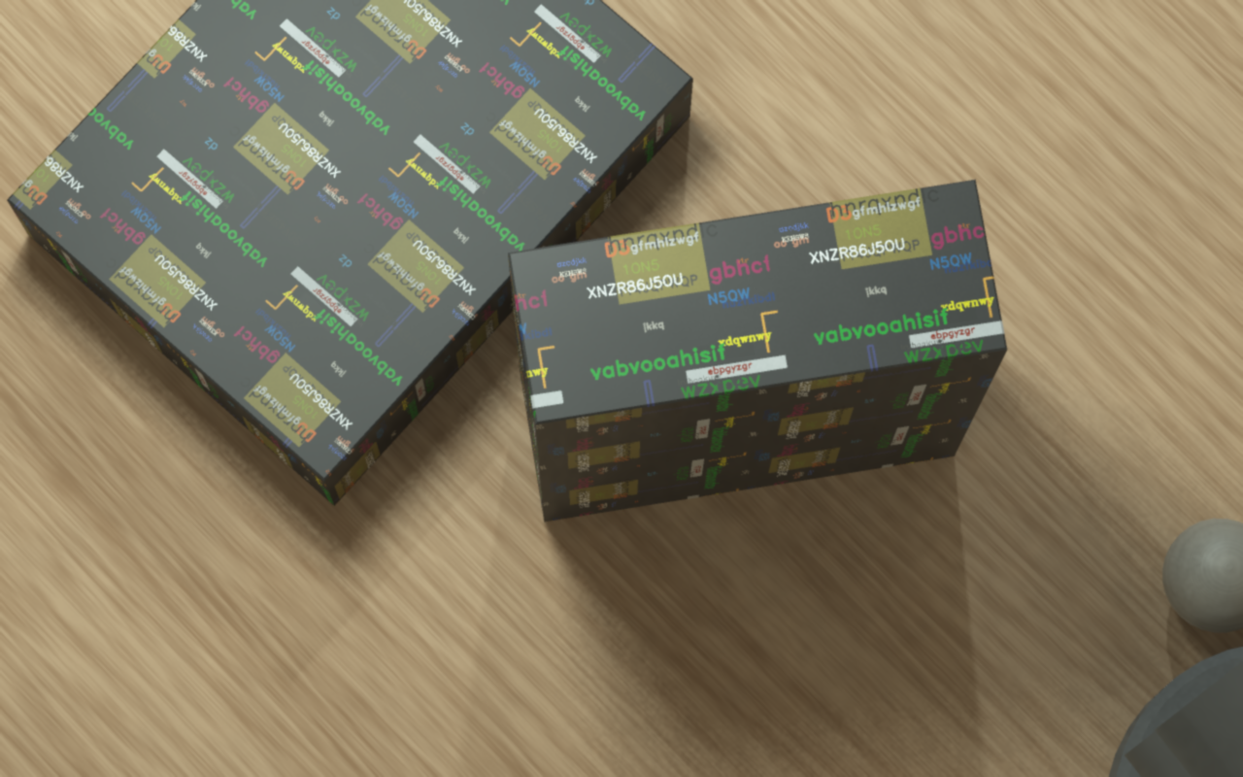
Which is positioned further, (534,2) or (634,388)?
(534,2)

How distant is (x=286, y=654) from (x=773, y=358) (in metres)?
0.27

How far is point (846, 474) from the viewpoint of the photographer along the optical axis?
1458 mm

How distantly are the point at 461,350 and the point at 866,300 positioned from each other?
0.725 feet

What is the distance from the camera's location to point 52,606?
144.6 cm

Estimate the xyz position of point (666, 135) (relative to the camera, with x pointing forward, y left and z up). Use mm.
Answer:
(1472, -17, 98)

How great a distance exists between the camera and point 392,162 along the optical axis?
4.672ft

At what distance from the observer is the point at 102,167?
1423mm

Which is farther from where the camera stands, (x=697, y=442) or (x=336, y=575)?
(x=336, y=575)

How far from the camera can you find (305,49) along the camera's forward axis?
1.43 m

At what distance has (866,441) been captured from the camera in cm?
139.5

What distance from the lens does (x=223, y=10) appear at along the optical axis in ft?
4.71

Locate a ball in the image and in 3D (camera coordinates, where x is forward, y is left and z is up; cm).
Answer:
[1207, 575], at (140.9, -21.6, -6.9)

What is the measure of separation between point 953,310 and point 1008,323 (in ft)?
0.67

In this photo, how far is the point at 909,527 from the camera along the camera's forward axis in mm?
1454

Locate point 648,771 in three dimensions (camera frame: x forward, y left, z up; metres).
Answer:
(1.435, -0.010, -0.144)

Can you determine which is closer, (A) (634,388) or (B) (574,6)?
(A) (634,388)

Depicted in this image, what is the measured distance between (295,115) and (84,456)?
0.16m
